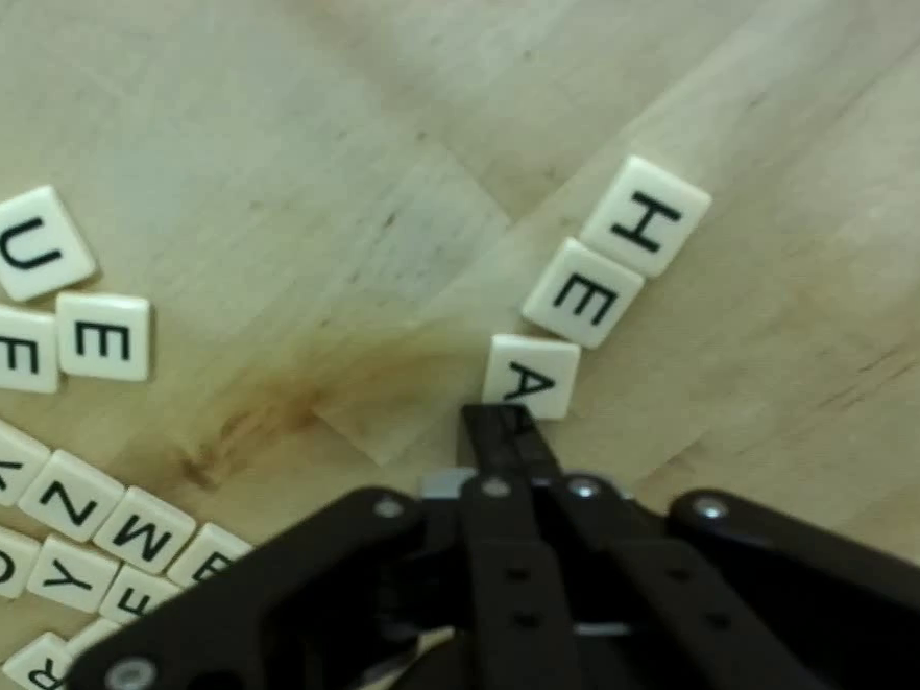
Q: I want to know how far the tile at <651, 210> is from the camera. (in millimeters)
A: 151 mm
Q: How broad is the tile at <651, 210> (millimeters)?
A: 20 mm
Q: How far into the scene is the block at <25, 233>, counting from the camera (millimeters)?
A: 150 mm
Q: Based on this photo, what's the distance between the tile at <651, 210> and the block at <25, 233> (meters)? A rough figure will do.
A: 0.12 m
